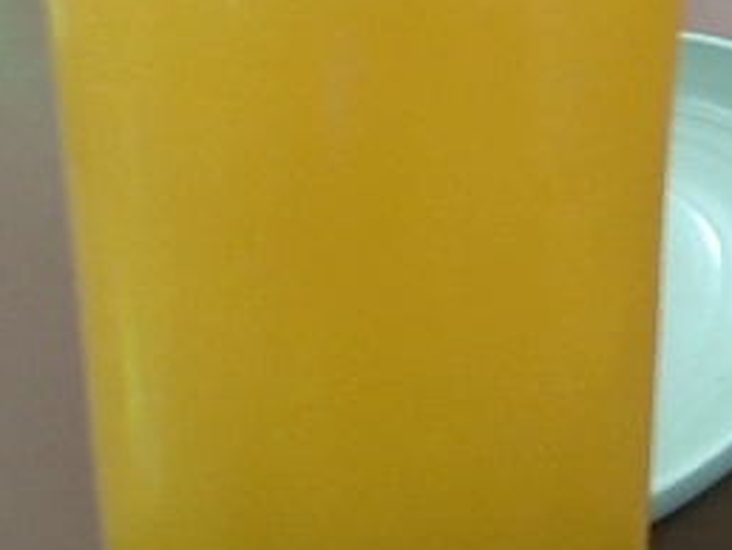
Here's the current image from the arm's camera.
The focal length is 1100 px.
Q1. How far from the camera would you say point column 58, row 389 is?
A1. approximately 34.2cm

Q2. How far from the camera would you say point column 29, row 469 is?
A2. approximately 31.8cm

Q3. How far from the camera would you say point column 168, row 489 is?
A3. approximately 8.9cm

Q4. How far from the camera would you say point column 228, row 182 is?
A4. approximately 8.0cm

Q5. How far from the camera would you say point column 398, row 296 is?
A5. approximately 8.1cm

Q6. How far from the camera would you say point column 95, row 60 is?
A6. approximately 8.2cm

